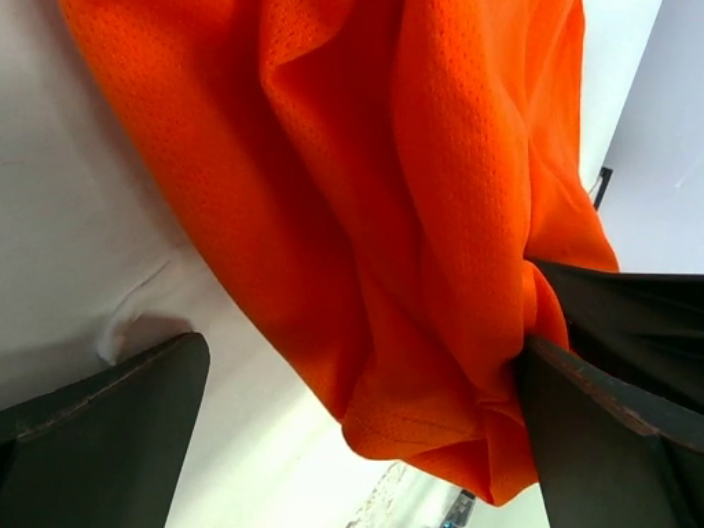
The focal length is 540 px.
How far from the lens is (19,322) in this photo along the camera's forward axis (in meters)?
0.104

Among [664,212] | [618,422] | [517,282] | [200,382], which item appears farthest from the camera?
[664,212]

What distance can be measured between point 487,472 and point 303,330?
0.218ft

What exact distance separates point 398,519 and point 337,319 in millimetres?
459

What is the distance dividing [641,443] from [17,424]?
96mm

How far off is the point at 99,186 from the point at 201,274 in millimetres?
40

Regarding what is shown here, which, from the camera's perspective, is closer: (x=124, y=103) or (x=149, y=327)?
(x=124, y=103)

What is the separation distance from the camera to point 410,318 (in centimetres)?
13.1

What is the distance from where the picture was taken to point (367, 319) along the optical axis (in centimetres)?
13.6

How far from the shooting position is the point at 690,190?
2.405ft

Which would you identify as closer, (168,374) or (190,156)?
(190,156)

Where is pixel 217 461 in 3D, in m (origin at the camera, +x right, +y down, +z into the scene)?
(-0.046, 0.069, 0.186)

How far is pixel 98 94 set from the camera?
0.100 meters

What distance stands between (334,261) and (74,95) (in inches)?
2.46

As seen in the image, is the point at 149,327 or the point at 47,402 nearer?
the point at 47,402

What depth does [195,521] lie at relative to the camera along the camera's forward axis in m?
0.190

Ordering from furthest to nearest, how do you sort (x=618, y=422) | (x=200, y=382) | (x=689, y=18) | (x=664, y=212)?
1. (x=664, y=212)
2. (x=689, y=18)
3. (x=200, y=382)
4. (x=618, y=422)

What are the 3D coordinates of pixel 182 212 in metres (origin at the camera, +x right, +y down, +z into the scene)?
(-0.034, -0.010, 0.110)

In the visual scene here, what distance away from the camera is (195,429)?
0.168m

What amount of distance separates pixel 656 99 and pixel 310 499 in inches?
27.25

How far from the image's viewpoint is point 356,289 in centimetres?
13.5

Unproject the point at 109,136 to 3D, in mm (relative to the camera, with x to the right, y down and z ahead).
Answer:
(-46, -24, 105)

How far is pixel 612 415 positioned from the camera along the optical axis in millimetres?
86
